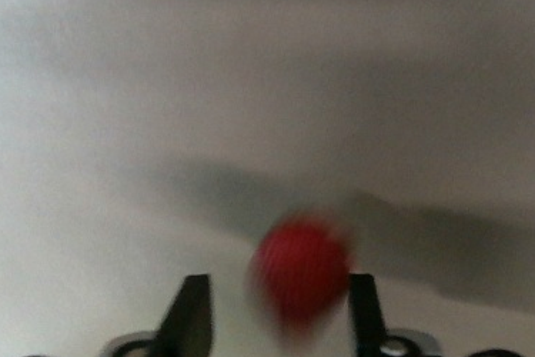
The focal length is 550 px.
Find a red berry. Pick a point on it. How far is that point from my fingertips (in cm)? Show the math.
Where the fingertips would meet: at (278, 304), depth: about 16.4 cm
Red berry: at (300, 264), depth: about 15.0 cm
Ahead = object depth - fingertip depth = 15.0 - 16.4 = -1.4 cm
Right of the fingertips: about 0.7 cm
Down from the fingertips: about -1.6 cm
Straight-line distance = sqrt(ahead^2 + right^2 + down^2) = sqrt((-1.4)^2 + 0.7^2 + (-1.6)^2) = 2.2 cm
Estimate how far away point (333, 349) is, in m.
0.214
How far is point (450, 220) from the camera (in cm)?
16.3
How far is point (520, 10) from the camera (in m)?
0.130
